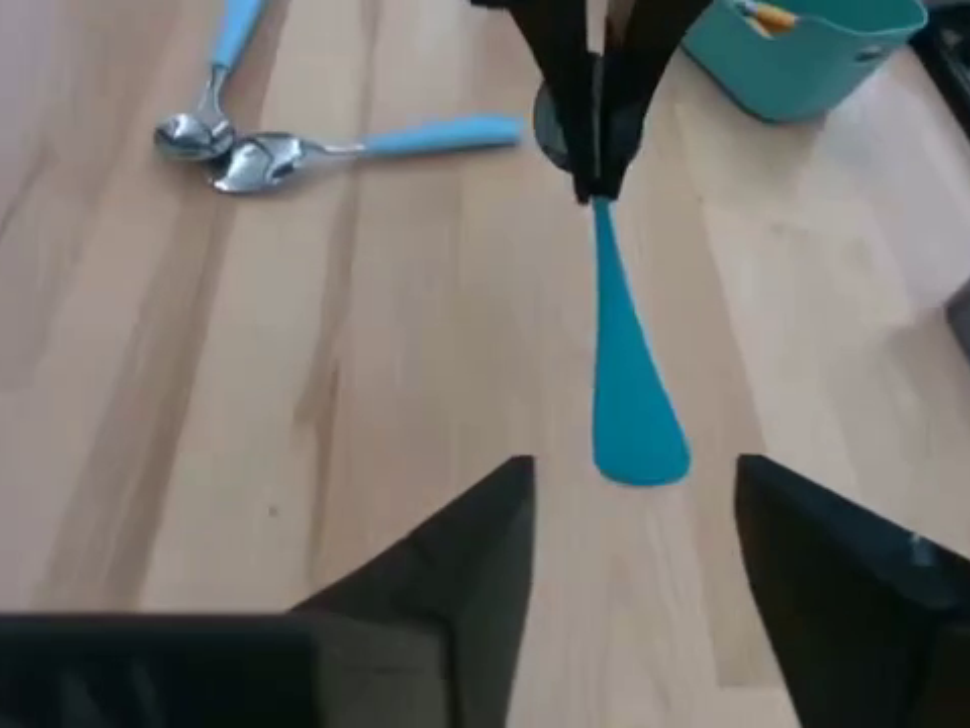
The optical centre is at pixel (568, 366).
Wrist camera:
- Give the coordinates of the matte blue handle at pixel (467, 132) relative to where the fingertips meet when the gripper is closed, in cm, camera axes x right, y down, z forward.
= (-6.4, -13.7, 22.2)
- Find the displacement vector from the gripper fingertips to the silverware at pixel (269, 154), in cm, with components along the camera axes, x right, y down, z forward.
= (-14.1, -11.0, 17.2)
